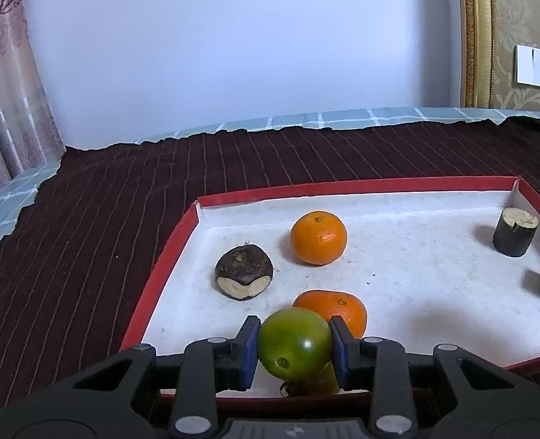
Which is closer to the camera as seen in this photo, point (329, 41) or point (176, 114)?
point (329, 41)

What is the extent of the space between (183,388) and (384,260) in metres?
0.208

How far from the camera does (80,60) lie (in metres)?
0.841

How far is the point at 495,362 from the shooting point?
0.521 feet

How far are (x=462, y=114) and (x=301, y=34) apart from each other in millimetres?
418

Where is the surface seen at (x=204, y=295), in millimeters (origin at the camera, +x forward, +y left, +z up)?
(250, 50, -57)

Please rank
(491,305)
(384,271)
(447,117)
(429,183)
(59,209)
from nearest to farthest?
(491,305)
(384,271)
(429,183)
(59,209)
(447,117)

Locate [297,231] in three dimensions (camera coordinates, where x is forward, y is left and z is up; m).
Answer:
(0.252, -0.020, -0.009)

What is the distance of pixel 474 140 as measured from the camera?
0.418 meters

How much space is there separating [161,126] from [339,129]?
23.76 inches

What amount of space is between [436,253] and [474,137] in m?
0.285

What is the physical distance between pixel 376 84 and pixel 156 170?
0.573 metres

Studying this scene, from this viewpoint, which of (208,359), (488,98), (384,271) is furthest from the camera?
(488,98)

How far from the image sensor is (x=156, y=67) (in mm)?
832

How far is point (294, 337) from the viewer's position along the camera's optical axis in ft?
0.401

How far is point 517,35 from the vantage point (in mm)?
513

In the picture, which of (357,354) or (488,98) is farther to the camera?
(488,98)

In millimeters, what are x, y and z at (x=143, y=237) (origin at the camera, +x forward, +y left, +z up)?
(331, 129, -17)

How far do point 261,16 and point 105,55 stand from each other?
463 mm

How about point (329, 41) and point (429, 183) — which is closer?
point (429, 183)

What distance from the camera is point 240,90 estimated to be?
2.751 ft

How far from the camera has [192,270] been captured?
0.896 ft

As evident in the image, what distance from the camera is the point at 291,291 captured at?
241 mm
